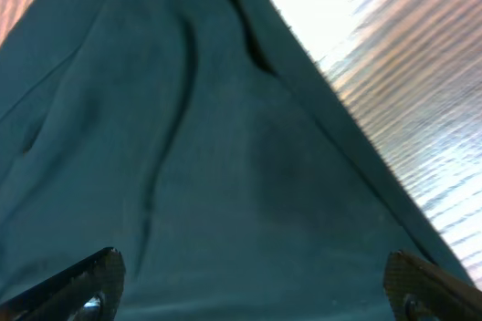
In the gripper's forward direction, the gap from the tips to the fabric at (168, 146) measures 11.8 centimeters.
Lining my fingers up with the fabric takes a sideways move of 6.0 centimeters to the left.
